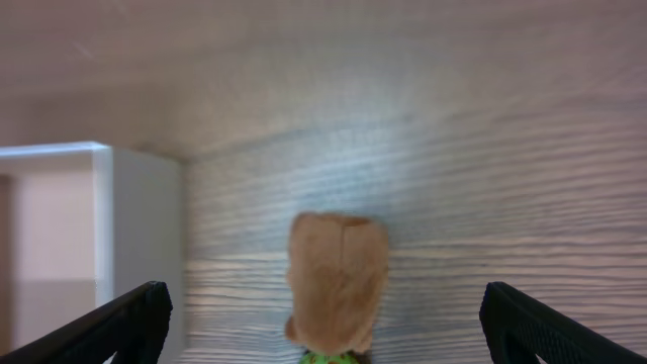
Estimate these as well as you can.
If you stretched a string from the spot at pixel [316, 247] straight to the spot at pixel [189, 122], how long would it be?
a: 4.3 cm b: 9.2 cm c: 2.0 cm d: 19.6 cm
d
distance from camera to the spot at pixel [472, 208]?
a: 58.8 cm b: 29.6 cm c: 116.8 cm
b
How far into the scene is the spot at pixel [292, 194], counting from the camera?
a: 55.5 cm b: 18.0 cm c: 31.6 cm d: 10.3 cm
c
